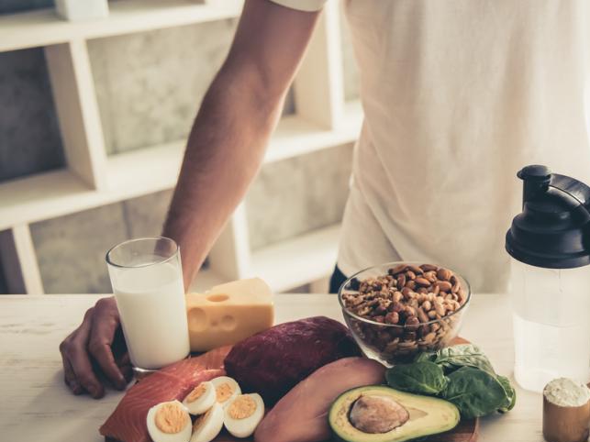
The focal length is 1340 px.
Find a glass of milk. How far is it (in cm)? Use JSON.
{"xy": [150, 301], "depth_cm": 131.6}
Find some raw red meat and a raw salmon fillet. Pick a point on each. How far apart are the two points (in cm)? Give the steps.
Raw red meat: pixel (288, 355), depth ≈ 129.9 cm
Raw salmon fillet: pixel (158, 393), depth ≈ 126.4 cm
Difference in the image plane ≈ 12.3 cm
Depth difference = 129.9 − 126.4 = 3.5 cm
Distance = √(difference in the image plane² + depth difference²) = √(12.3² + 3.5²) = 12.8 cm
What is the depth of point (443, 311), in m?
1.284
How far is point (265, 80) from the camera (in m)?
1.525
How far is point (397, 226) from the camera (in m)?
1.596
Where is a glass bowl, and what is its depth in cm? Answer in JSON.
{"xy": [404, 309], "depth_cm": 127.5}
